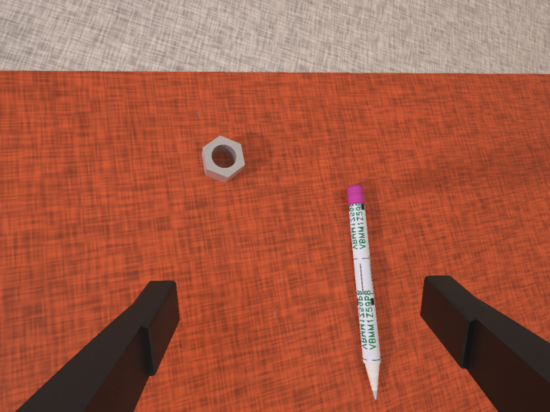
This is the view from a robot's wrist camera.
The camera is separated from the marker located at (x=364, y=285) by 9in.
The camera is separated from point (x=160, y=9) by 9in.
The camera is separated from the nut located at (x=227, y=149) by 9in.
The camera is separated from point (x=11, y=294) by 7in.
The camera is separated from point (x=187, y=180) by 9in.
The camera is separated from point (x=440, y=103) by 12in.
